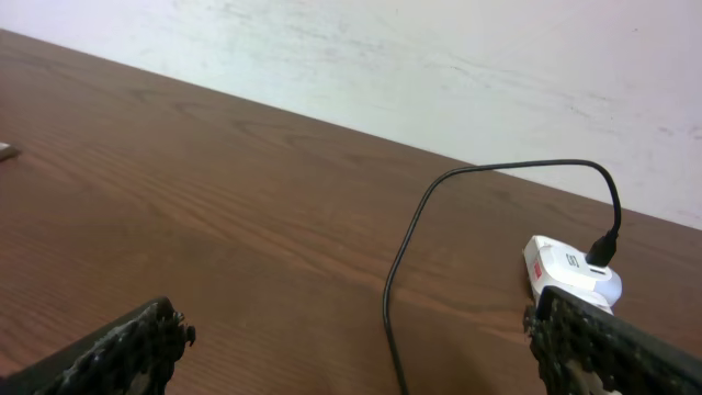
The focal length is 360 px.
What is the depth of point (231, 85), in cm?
64.9
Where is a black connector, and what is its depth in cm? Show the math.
Location: (603, 250)
Edges: (593, 265), (614, 233)
Apparent span = sqrt((614 - 593)^2 + (265 - 233)^2) = 38 px
Physical span ≈ 3.4 cm
Distance from the camera = focal length * physical span / apparent span = 360 * 3.4 / 38 = 32.2 cm
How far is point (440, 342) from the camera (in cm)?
28.8
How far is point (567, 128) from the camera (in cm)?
54.0
